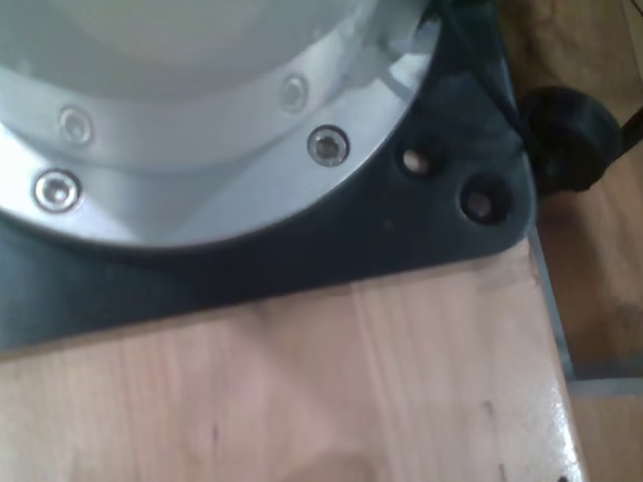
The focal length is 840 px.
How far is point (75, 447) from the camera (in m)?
0.175
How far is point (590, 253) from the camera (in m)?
1.049
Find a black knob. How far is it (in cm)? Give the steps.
Location: (570, 135)
Edges: (562, 87), (586, 188)
Size in the image = √((586 - 562)² + (188 - 87)²) = 104 px
Physical size ≈ 2.5 cm
Depth = focal length · physical size / size in the image = 840 · 2.5 / 104 = 20.2 cm
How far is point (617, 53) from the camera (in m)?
1.097
